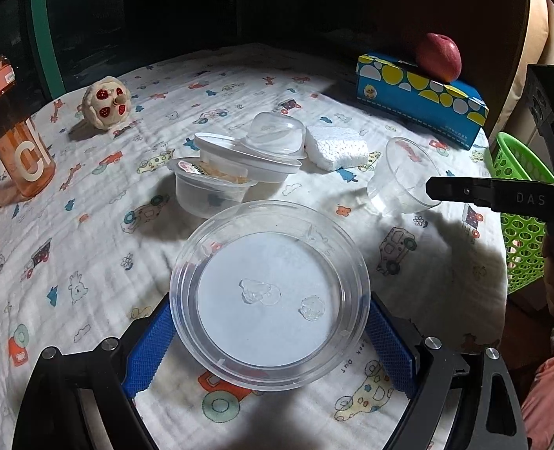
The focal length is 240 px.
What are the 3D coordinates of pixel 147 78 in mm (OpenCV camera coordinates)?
(-303, -352, 435)

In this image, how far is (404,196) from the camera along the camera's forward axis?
15.8cm

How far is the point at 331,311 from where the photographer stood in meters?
0.111

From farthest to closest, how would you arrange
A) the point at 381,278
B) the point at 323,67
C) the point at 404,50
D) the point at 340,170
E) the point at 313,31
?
the point at 313,31 → the point at 323,67 → the point at 404,50 → the point at 340,170 → the point at 381,278

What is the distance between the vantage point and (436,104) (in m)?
0.273

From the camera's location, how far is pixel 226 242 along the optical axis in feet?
0.425

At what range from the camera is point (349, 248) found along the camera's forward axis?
0.400 feet

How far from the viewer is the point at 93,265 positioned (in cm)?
15.6

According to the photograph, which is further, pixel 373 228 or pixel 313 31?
pixel 313 31

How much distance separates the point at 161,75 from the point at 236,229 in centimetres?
54.3

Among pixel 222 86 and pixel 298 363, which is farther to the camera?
pixel 222 86

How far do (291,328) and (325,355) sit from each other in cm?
2.1

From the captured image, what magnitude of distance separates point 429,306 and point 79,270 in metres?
0.281

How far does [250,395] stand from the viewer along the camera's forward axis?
0.112 m

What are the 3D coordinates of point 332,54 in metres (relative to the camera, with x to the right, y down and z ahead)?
(0.165, -0.497, 0.562)

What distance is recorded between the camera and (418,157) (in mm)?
180

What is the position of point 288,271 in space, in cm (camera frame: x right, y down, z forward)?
(0.6, 2.4, 12.3)

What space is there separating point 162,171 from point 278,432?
0.248 meters

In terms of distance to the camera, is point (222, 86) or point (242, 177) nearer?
point (242, 177)

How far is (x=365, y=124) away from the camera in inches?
11.95

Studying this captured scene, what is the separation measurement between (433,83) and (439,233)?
9.50 inches

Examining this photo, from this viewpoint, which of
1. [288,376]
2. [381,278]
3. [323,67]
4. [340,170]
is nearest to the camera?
[288,376]

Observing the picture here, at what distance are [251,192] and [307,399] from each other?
16.6 centimetres
